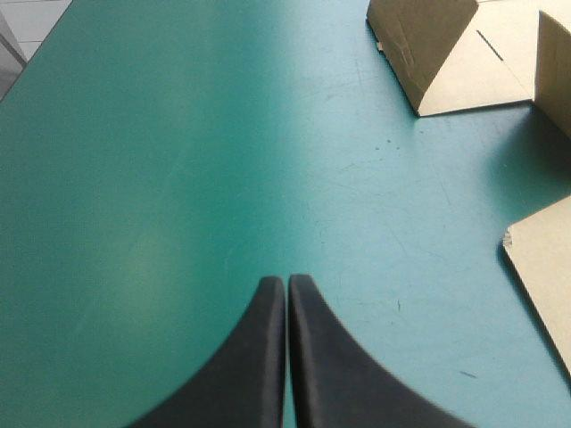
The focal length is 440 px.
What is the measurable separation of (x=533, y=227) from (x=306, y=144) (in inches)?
6.98

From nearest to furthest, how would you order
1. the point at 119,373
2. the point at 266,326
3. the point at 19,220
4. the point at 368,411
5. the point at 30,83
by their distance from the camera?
the point at 368,411, the point at 266,326, the point at 119,373, the point at 19,220, the point at 30,83

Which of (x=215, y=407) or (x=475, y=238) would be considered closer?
(x=215, y=407)

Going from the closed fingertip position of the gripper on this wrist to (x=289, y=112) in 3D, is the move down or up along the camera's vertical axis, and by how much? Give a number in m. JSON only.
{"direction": "up", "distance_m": 0.104}

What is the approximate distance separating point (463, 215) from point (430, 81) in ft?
0.413

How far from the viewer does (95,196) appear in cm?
34.3

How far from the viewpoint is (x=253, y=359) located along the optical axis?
7.7 centimetres

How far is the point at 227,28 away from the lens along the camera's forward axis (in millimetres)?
500

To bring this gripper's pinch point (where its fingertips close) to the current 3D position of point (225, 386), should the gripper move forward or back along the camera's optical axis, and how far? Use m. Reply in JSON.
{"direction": "back", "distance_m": 0.051}

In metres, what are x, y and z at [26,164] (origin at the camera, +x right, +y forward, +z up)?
(-0.212, 0.369, 0.023)

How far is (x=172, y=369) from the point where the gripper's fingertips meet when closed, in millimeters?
164

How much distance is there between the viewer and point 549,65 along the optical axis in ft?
1.169

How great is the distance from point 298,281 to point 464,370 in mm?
183

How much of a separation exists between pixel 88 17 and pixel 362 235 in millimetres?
435

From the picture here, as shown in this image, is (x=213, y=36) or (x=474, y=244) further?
(x=213, y=36)

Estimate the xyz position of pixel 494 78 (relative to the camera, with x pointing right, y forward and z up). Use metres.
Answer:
(0.199, 0.417, 0.106)

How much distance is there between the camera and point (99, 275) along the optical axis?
297mm

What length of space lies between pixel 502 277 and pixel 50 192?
1.088ft

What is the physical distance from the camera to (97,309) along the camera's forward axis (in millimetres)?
281

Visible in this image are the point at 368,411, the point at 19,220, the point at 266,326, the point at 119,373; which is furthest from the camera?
the point at 19,220

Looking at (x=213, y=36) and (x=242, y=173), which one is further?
(x=213, y=36)

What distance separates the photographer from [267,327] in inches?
3.47

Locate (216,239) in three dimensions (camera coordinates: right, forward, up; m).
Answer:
(-0.046, 0.311, -0.033)

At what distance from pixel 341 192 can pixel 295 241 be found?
0.056 metres

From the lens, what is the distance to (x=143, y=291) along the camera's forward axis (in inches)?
11.33

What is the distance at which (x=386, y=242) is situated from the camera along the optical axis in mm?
303

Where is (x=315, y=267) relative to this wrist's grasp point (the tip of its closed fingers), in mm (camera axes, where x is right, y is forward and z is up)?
(21, 173, -19)
